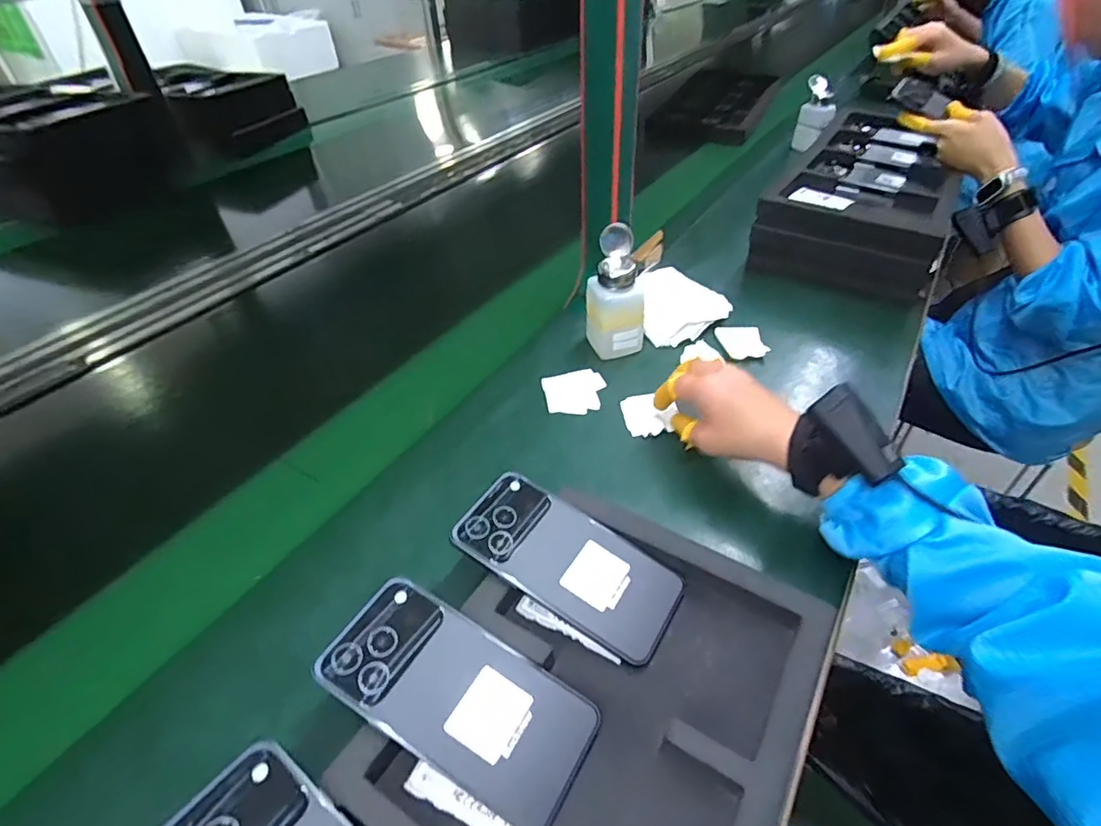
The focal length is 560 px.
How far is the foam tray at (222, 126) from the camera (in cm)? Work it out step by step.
Edge pixels: (176, 128), (285, 75)
True size across the view ≈ 24.3 cm
Apparent size = √((285 − 176)² + (128 − 75)²) = 121 px
Depth = focal length × true size ÷ apparent size = 560 × 24.3 ÷ 121 = 112.5 cm
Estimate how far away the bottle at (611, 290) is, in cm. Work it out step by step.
Edge pixels: (614, 222), (614, 359)
True size across the view ≈ 14.7 cm
Apparent size = 359 − 222 = 137 px
Depth = focal length × true size ÷ apparent size = 560 × 14.7 ÷ 137 = 60.1 cm
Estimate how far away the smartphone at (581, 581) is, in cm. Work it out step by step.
Edge pixels: (476, 500), (665, 630)
True size across the view ≈ 16.6 cm
Apparent size = √((665 − 476)² + (630 − 500)²) = 229 px
Depth = focal length × true size ÷ apparent size = 560 × 16.6 ÷ 229 = 40.6 cm
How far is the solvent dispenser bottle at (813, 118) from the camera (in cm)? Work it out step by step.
Edge pixels: (824, 76), (801, 152)
True size across the view ≈ 15.6 cm
Apparent size = √((824 − 801)² + (152 − 76)²) = 79 px
Depth = focal length × true size ÷ apparent size = 560 × 15.6 ÷ 79 = 110.6 cm
